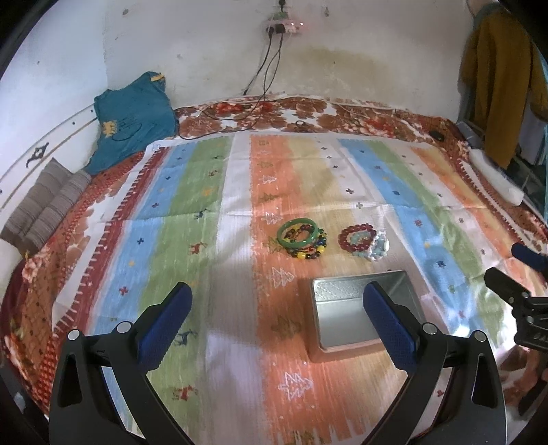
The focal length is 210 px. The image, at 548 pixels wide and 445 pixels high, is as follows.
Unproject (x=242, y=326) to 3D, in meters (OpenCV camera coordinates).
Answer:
(-0.047, 0.135, 0.258)

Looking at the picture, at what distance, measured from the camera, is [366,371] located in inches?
8.18

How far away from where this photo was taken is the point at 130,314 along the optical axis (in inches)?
9.79

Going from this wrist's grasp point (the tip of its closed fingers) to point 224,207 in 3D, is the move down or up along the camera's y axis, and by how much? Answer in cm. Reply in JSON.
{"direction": "up", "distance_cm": 7.3}

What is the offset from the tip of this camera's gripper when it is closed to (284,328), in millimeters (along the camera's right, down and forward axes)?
(9, 104, 130)

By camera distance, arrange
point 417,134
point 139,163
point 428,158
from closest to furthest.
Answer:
point 139,163 → point 428,158 → point 417,134

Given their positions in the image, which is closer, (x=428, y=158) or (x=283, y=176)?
(x=283, y=176)

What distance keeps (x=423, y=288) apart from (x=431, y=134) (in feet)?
3.231

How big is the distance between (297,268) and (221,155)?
0.423 m

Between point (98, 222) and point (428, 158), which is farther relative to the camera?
point (428, 158)

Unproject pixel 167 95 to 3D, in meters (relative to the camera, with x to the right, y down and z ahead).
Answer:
(-0.577, -0.681, 0.835)

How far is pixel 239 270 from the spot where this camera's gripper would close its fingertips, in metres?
0.205

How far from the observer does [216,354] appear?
0.224m

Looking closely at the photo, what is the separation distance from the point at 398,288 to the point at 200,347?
28.6 cm

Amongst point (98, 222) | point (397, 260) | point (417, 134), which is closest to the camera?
point (397, 260)

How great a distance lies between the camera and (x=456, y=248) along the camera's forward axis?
36.0cm

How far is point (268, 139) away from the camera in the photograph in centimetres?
67.2

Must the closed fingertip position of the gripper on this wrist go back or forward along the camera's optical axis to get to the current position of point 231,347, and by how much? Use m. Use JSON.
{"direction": "forward", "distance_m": 0.104}

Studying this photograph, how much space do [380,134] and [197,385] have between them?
1.008 m

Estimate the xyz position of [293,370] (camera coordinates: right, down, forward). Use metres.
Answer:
(0.020, 0.181, 0.218)

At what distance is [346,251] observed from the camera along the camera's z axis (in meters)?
0.362

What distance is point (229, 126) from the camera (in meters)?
0.760

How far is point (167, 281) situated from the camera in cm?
30.2

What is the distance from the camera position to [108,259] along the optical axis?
321 millimetres

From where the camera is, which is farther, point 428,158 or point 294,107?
point 294,107

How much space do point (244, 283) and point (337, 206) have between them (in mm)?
259

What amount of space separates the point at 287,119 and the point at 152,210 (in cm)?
64.7
